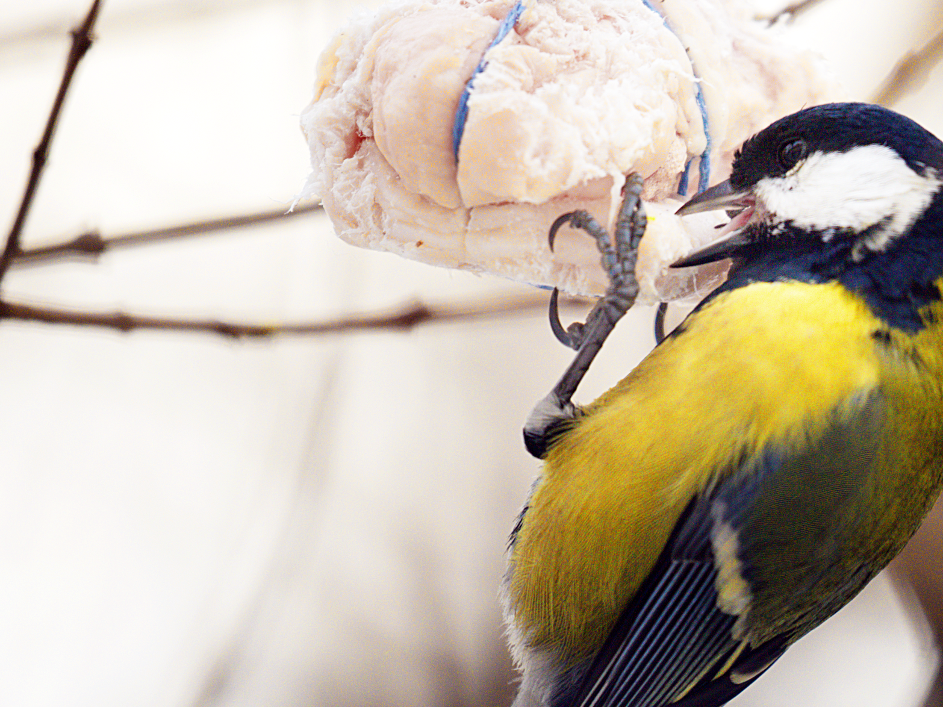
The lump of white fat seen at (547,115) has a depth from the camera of 11.8 cm.
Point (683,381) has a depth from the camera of 13.3 cm.
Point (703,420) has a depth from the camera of 13.4 cm.
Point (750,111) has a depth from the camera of 13.8 cm.
